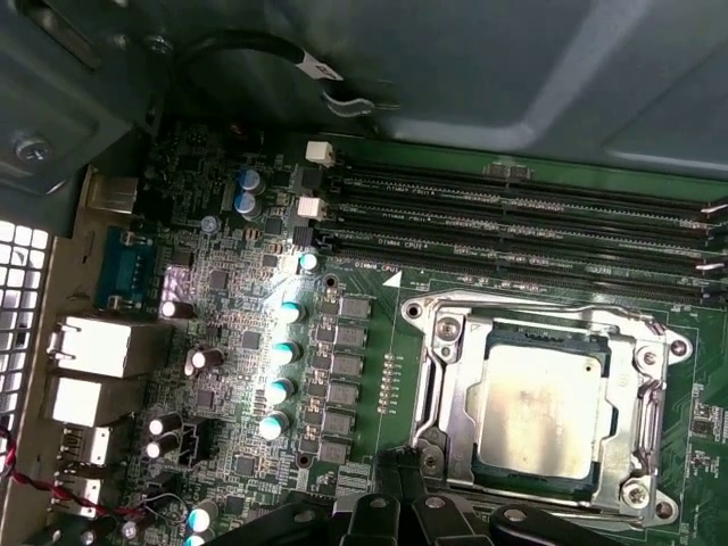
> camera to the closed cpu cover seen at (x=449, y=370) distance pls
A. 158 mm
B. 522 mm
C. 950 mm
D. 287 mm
A. 158 mm
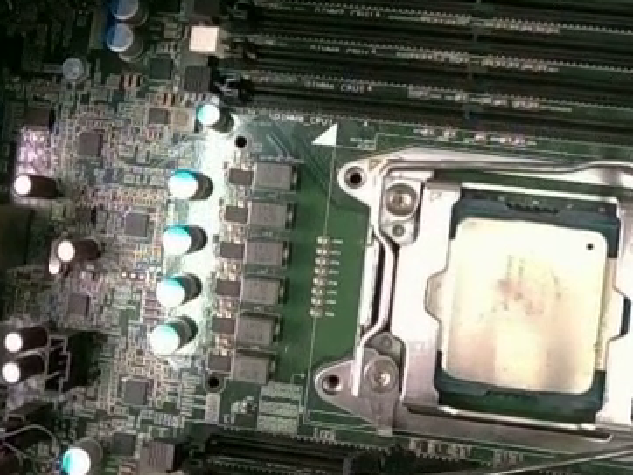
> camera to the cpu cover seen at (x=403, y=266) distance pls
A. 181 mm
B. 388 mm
A. 181 mm
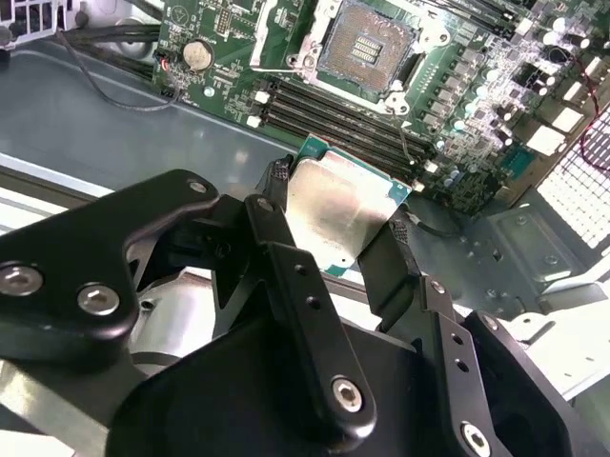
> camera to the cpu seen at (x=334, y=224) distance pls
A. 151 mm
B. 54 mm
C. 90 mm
A. 151 mm
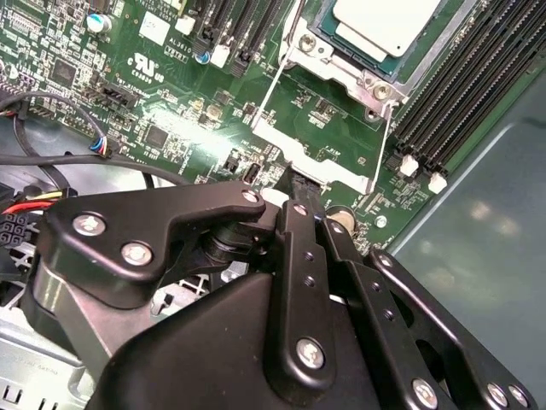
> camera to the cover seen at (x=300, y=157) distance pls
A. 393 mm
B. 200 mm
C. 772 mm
B. 200 mm
